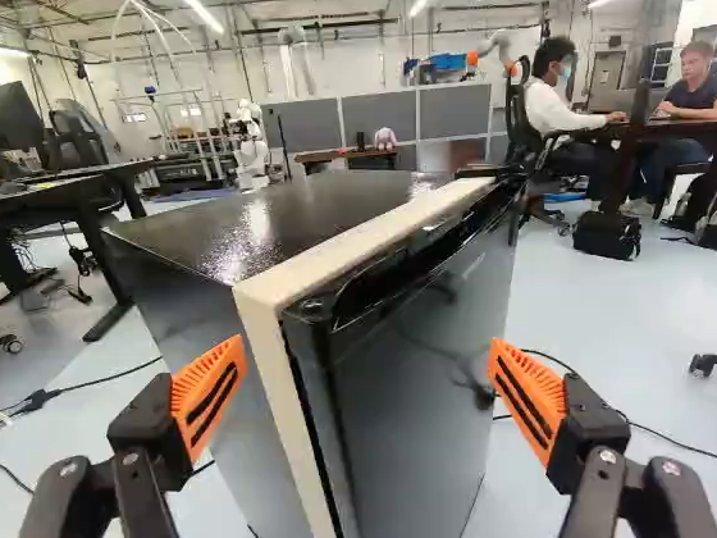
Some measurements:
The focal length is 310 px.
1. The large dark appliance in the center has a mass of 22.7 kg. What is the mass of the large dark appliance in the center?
The large dark appliance has a mass of 22.7 kg.
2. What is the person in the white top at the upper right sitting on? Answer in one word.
Chair
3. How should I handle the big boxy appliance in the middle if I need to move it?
Keep it upright and get help.
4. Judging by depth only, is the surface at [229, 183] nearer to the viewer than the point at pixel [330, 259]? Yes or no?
no
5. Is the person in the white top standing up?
No, the person in the white top is sitting down.
